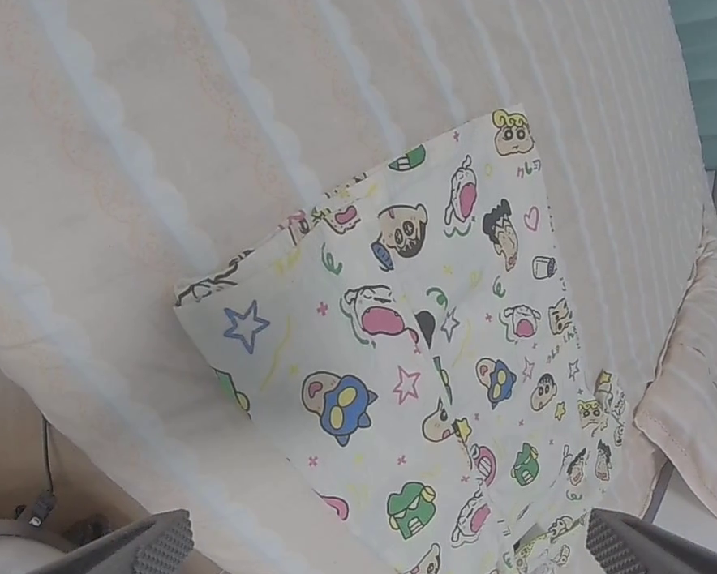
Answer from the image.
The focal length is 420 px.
> Depth of the spot at (436, 496) from the viewer?
Approximately 30.9 cm.
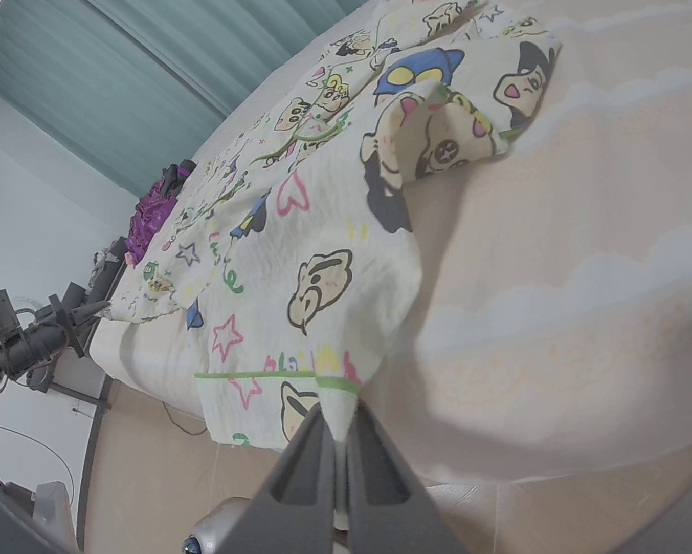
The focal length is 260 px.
> Depth of the spot at (458, 64) from the viewer?
Approximately 10.6 cm.
